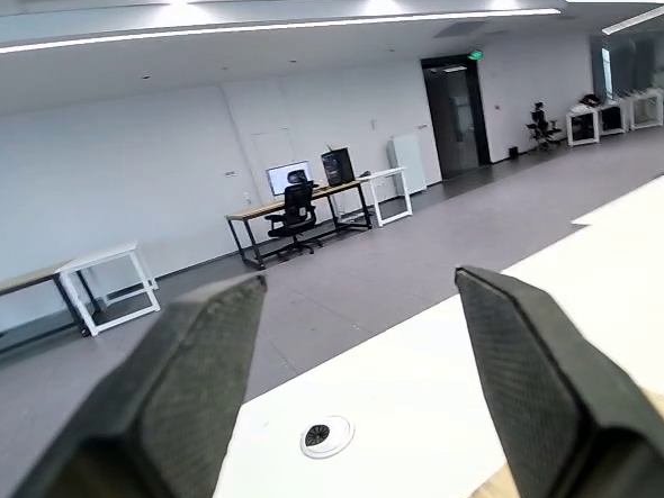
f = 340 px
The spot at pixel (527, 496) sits 6.4 centimeters from the camera.
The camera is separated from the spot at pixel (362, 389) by 42.6 centimeters.
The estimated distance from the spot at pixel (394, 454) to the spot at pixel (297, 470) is 10.0 centimeters.
